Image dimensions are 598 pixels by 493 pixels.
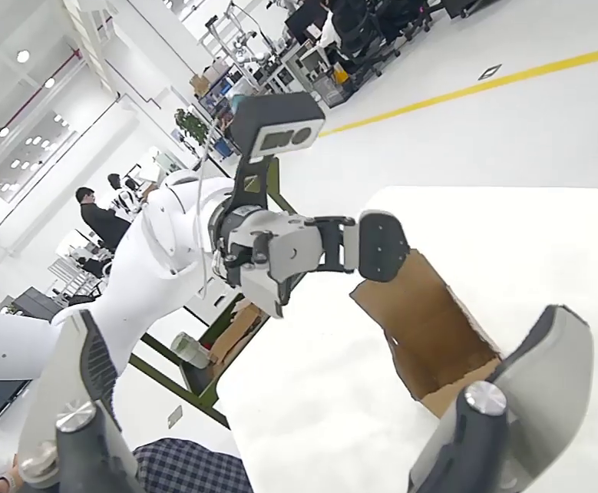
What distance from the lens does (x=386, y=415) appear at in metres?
0.436

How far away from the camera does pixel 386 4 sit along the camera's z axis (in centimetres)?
329.9

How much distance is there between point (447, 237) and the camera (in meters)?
0.588

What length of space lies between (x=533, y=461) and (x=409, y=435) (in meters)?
0.373

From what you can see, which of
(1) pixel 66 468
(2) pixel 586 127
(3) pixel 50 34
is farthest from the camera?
(3) pixel 50 34

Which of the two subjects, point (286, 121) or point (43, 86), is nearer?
point (286, 121)

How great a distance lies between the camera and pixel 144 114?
601.3 centimetres

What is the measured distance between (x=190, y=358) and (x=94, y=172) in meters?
5.565

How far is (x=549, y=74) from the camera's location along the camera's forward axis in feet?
5.805

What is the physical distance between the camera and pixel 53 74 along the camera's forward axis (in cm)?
586.6

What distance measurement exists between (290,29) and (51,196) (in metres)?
4.335

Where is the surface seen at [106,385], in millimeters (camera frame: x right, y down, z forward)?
(-53, 37, 95)

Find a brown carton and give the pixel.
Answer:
(431,329)

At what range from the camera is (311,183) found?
115.40 inches

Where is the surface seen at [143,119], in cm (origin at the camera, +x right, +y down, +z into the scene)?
(-252.7, -206.4, 604.2)

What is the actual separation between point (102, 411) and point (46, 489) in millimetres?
19

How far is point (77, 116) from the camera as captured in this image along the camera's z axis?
602.4cm

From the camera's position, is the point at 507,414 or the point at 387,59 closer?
the point at 507,414
